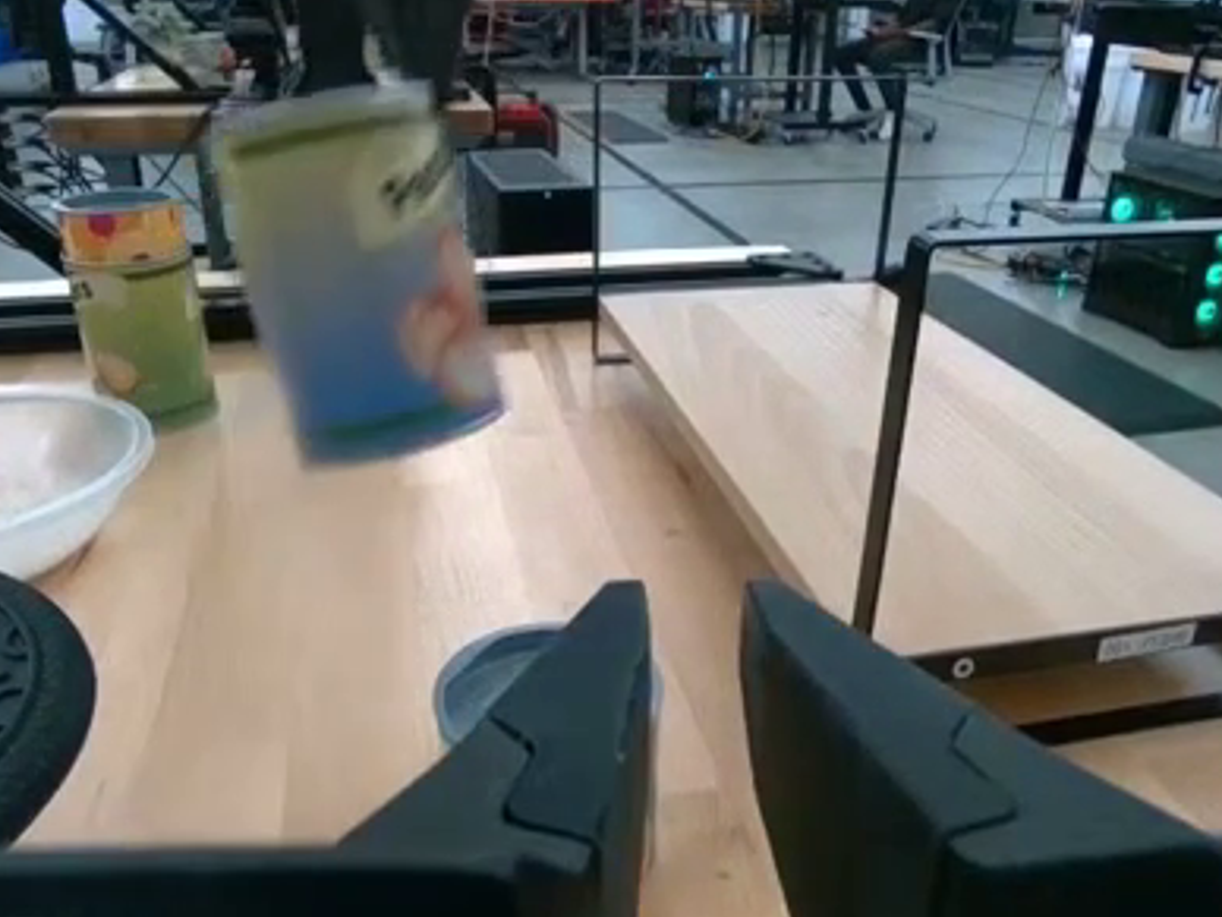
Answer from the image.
Roughly how long would you say the can at [133, 300] is?
1) 3.5in
2) 2.4in
3) 1.7in
1)
How much distance separates the camera from the can at [133, 300]?
1) 21.5in
2) 15.3in
1)
Tell me if the can at [133, 300] would slide into a 1.6in opening without touching the sides.
1) Yes
2) No
2)
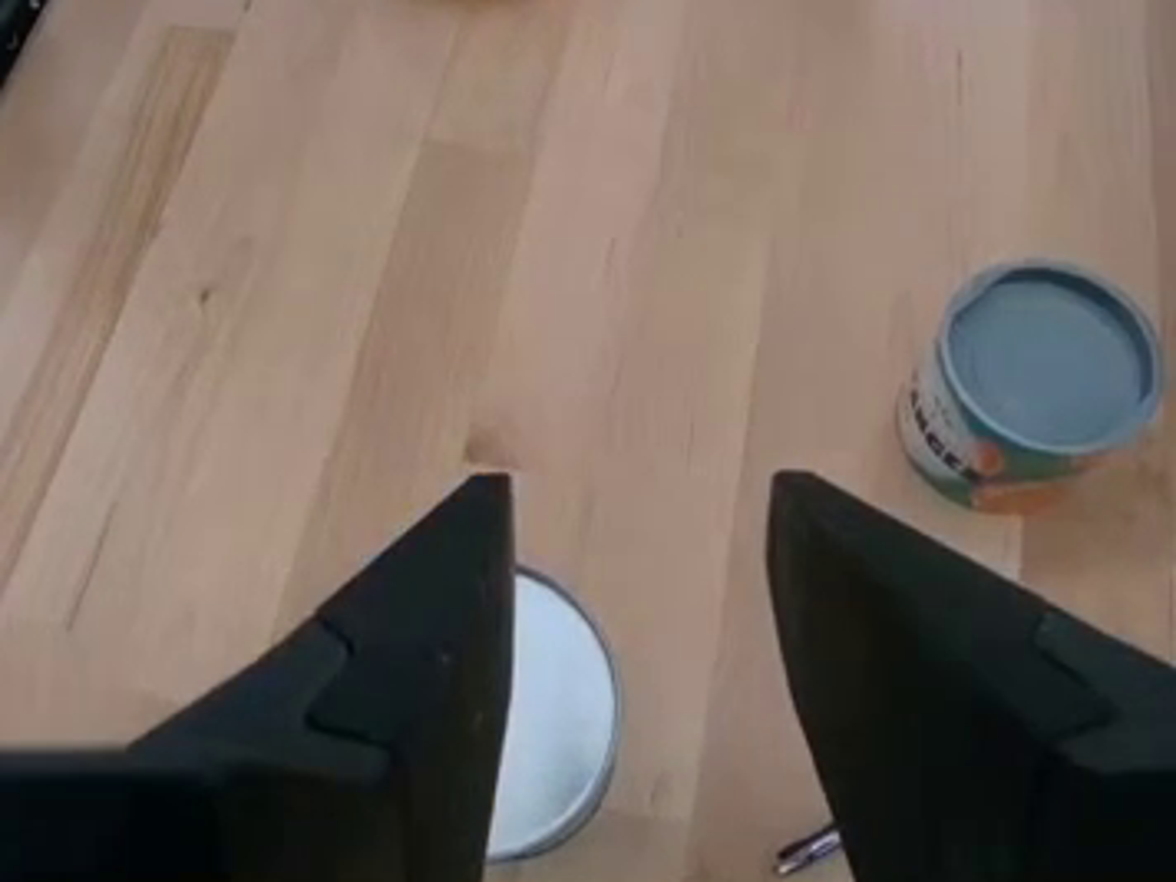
How much distance separates the camera from the small can at [1035, 388]?
1) 7.0in
2) 12.6in
2)
Tell me if the small can at [1035, 388] would slide into a 2.5in opening without touching the sides.
1) Yes
2) No
2)
